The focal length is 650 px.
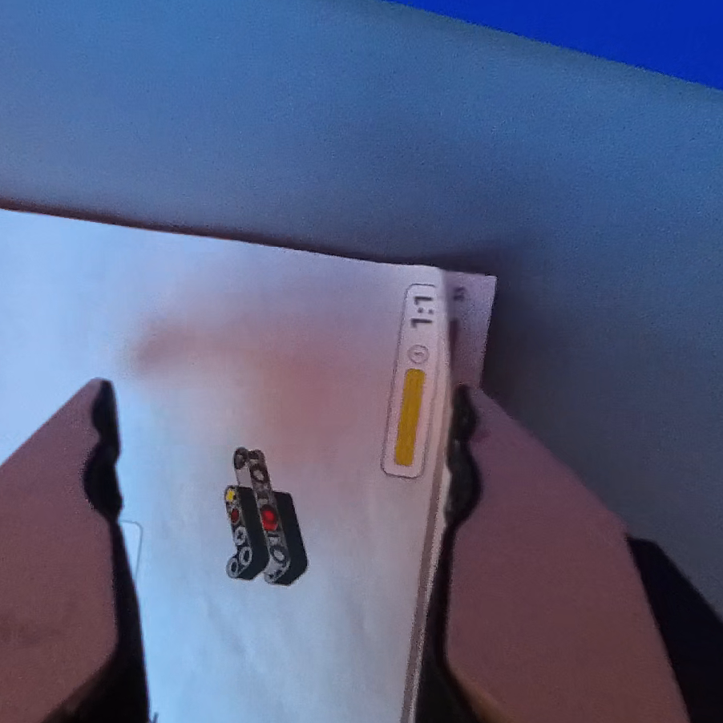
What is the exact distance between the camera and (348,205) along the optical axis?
0.169 meters

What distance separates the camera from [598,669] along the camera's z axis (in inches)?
2.81

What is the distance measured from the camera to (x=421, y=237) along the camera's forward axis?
17.0 centimetres

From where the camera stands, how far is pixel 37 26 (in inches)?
6.56

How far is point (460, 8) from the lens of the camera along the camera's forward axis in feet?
0.564

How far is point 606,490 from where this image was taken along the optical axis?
16.7 centimetres

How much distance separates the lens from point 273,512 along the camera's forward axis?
154mm

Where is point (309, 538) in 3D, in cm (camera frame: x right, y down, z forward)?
(-1.4, 4.4, 15.4)

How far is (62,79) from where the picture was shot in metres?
0.165

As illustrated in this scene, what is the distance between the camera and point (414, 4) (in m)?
0.174
